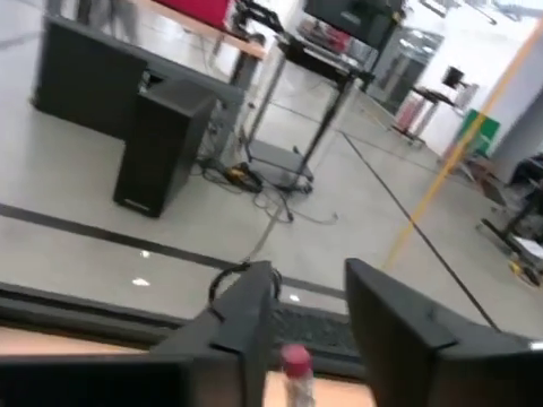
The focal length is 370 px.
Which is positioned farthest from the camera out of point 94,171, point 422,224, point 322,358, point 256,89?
point 422,224

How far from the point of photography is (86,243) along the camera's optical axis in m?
1.441

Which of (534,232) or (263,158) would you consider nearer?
(263,158)

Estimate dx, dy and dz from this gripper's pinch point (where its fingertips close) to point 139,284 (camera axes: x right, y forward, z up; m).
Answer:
(-0.512, 1.276, -0.287)

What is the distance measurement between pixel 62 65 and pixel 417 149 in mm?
4046

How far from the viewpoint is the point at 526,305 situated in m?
2.899

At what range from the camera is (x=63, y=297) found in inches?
9.77

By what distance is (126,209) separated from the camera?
1729 millimetres

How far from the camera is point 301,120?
3891 mm

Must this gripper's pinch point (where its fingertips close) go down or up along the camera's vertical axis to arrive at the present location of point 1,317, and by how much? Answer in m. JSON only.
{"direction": "down", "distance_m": 0.052}

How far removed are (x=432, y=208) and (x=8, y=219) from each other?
3.739 meters

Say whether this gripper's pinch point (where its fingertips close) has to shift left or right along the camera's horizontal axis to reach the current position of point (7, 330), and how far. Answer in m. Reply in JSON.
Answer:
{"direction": "left", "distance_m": 0.179}

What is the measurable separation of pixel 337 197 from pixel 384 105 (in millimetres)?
2239

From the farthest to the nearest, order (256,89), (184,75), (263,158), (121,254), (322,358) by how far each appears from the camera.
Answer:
(263,158)
(256,89)
(184,75)
(121,254)
(322,358)

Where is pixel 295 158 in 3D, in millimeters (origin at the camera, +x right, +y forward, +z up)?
(196, 2980, 362)

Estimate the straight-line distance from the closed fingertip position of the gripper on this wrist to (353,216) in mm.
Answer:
2814

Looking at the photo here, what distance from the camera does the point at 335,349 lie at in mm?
331

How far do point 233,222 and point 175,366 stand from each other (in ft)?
6.641

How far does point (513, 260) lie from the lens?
360.2cm

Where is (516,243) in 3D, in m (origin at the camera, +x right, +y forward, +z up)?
(2.377, 3.524, -0.389)

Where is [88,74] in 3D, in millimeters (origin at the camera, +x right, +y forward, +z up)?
(-1040, 2074, 737)

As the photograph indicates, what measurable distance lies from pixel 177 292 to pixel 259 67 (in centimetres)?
140.9

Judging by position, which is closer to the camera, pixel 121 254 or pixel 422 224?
pixel 121 254

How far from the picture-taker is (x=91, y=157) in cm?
196.4

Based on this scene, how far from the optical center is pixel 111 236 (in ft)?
5.049

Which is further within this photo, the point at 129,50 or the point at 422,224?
the point at 422,224

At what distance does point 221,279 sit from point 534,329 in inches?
97.54
